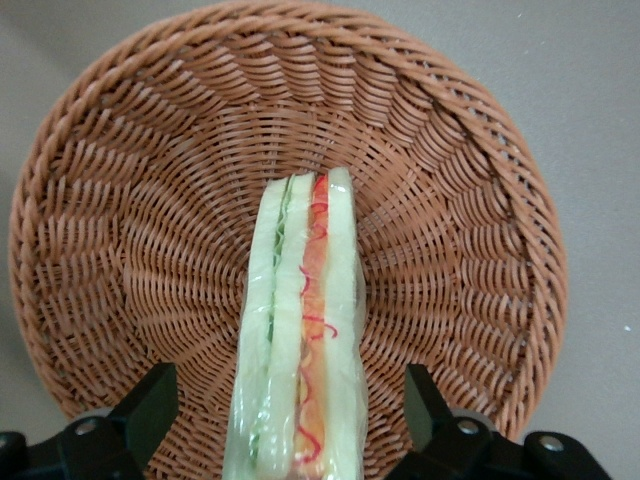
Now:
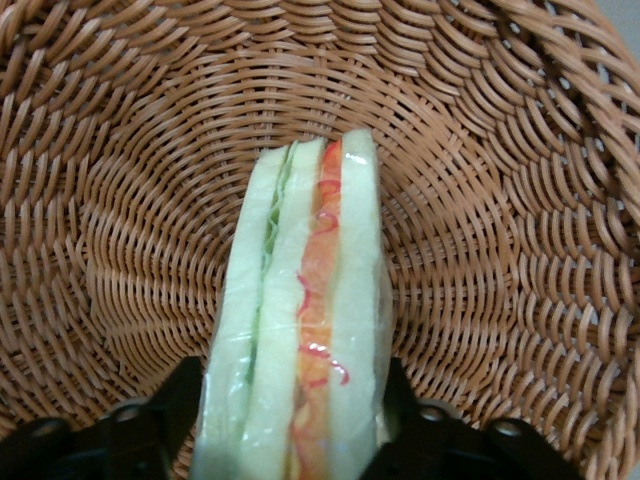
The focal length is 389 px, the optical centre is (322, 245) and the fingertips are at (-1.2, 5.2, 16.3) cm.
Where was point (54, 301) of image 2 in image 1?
[98, 296]
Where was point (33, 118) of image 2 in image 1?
[96, 155]
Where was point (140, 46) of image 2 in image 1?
[178, 103]
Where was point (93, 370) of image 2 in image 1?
[127, 353]
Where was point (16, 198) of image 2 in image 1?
[76, 215]
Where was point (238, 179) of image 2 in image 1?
[249, 201]
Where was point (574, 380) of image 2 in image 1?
[497, 350]
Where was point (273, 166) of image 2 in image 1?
[277, 193]
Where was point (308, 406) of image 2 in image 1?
[311, 352]
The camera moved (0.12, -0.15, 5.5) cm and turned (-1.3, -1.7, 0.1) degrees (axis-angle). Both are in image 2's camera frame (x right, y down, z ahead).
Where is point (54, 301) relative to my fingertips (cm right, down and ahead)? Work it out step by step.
Match in image 1: (98, 296)
Lens distortion: small
Corrected for the turn = (98, 296) rotated by (1.3, 1.7, -0.1) degrees = (114, 287)
Disparity in x = 114 - 54 = 60 px
Pixels from centre = 114 - 322 = -208 px
Depth = (focal length * move right - pixels from centre * move ahead) / disparity = (389 * 0.12 - (-208) * 5.5) / 60 = (46.68 - (-1144)) / 60 = 1190.68 / 60 = 19.8 cm
Right of the camera: about -13.8 cm
Down from the camera: about 2.9 cm
From the fingertips = (right, down, depth) - fingertips = (-13.8, 2.9, 19.8) - (-1.2, 5.2, 16.3) = (-12.6, -2.3, 3.5) cm
Is that point where the fingertips would close? no
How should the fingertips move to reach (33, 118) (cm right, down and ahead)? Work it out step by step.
Match in image 1: (96, 155)
Lens distortion: small
Corrected for the turn = (96, 155) rotated by (1.3, 1.7, -0.1) degrees = (110, 148)
Disparity in x = 110 - 33 = 77 px
Pixels from centre = 110 - 322 = -212 px
Depth = (focal length * move right - pixels from centre * move ahead) / disparity = (389 * 0.12 - (-212) * 5.5) / 77 = (46.68 - (-1166)) / 77 = 1212.68 / 77 = 15.7 cm
Right of the camera: about -11.8 cm
Down from the camera: about -5.2 cm
From the fingertips = (right, down, depth) - fingertips = (-11.8, -5.2, 15.7) - (-1.2, 5.2, 16.3) = (-10.6, -10.4, -0.6) cm
Is that point where the fingertips would close? no
